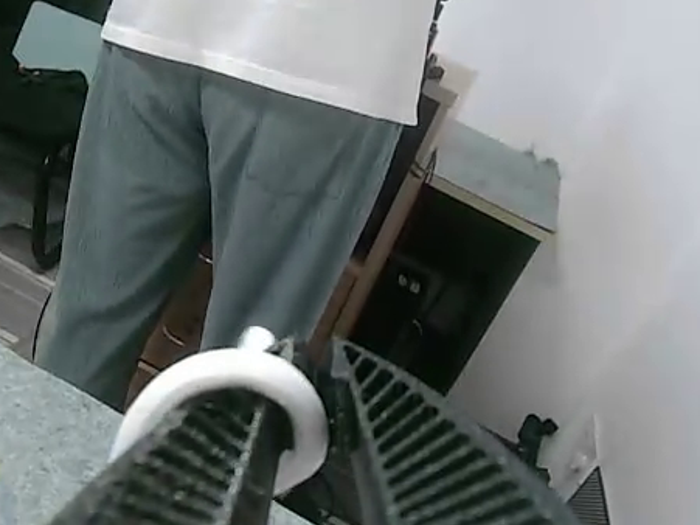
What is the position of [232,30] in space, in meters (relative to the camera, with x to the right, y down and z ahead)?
(-0.119, -0.235, 0.708)

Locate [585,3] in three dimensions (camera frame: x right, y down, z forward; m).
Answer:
(0.529, -0.579, 1.551)

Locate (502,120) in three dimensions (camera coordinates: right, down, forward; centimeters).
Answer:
(37.0, -34.6, 169.4)

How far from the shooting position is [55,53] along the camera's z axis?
1671mm

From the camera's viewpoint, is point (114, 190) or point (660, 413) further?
point (660, 413)

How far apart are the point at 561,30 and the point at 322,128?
107.3 cm

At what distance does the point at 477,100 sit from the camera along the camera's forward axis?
5.573 feet

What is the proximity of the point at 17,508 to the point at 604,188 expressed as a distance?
1428 millimetres

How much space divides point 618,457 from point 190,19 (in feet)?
3.79

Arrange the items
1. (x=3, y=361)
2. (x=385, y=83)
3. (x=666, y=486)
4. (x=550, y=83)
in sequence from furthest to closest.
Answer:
(x=550, y=83) > (x=666, y=486) > (x=385, y=83) > (x=3, y=361)

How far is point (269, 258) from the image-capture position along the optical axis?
32.01 inches

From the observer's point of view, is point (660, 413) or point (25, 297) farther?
point (25, 297)

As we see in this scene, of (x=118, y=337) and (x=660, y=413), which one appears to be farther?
(x=660, y=413)

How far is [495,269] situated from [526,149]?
34.3cm

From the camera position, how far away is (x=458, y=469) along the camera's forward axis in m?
0.10

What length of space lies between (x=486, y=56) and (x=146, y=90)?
3.543ft

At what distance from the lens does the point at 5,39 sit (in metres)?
1.78

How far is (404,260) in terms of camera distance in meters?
1.56

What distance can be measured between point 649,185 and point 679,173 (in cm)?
6.7

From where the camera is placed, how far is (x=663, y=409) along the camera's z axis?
1304mm

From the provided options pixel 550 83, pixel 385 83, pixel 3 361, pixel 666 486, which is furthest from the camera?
pixel 550 83

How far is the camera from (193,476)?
0.10 meters

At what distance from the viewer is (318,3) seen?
26.56 inches
